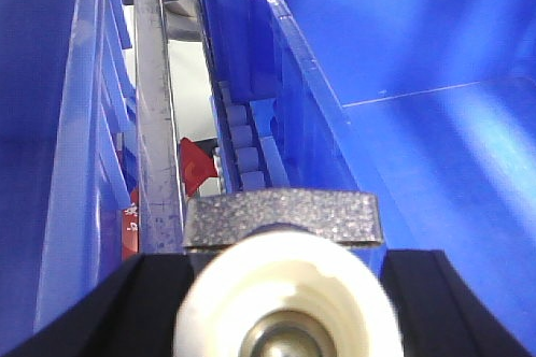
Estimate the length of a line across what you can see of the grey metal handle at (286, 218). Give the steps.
Actual size ≈ 3.8 cm
Endpoints: (185, 222), (379, 216)
Apparent size = √((379 - 185)² + (222 - 216)²) = 194 px
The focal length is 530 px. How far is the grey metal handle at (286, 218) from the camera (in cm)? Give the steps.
Distance from the camera = focal length · actual size / apparent size = 530 · 3.8 / 194 = 10.4 cm
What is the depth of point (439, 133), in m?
0.542
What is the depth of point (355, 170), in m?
0.289
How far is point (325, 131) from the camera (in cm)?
33.1
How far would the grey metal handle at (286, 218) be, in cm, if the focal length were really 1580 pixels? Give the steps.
Distance from the camera = focal length · actual size / apparent size = 1580 · 3.8 / 194 = 30.9 cm
